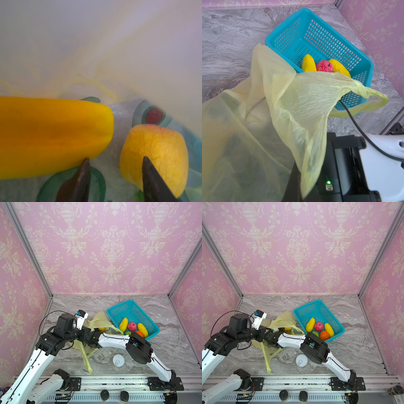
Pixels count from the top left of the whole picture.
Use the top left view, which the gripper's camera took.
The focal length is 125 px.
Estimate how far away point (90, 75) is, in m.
0.17
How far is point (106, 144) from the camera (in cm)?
11.7
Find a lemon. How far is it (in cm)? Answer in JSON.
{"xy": [153, 150], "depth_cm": 10.3}
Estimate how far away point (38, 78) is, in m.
0.13
